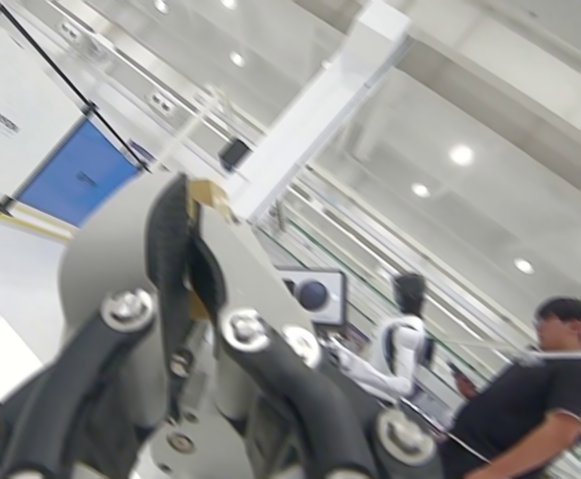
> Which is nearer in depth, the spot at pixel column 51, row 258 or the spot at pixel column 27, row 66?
The spot at pixel column 27, row 66
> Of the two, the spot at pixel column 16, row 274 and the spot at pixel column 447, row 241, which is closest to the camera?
The spot at pixel column 16, row 274
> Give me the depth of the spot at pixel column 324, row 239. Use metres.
About 6.96 metres
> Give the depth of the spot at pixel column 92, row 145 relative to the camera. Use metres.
About 3.68 metres
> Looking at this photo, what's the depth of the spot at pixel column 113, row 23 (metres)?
About 6.15 metres
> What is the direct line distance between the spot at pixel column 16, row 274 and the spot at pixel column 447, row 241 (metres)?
About 6.25 metres
